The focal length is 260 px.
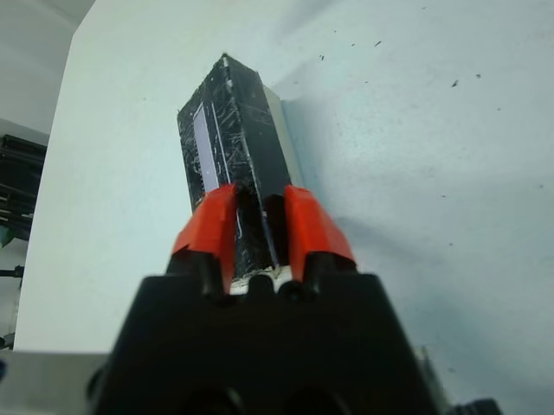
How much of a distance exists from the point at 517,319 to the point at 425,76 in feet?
0.37

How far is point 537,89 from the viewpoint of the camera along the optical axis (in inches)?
3.80

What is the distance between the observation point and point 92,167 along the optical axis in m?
0.40

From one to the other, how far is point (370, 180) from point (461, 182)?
38 mm

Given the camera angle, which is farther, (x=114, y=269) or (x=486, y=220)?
(x=114, y=269)

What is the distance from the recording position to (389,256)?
121 mm

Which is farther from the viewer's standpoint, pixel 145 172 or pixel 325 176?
pixel 145 172

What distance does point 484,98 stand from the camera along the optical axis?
10.8 cm

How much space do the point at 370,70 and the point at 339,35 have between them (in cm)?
4.0

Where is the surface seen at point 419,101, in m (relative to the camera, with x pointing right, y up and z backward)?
(0.077, 0.056, -0.126)

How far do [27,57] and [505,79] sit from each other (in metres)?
3.25

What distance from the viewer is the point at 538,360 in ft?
0.27

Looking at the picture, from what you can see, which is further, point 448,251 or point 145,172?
point 145,172

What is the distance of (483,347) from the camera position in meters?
0.09

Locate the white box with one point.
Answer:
(279, 130)

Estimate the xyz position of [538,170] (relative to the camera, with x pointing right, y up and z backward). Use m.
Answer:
(0.102, 0.017, -0.093)

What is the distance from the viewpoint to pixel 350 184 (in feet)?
0.46

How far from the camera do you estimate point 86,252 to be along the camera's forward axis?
1.159ft
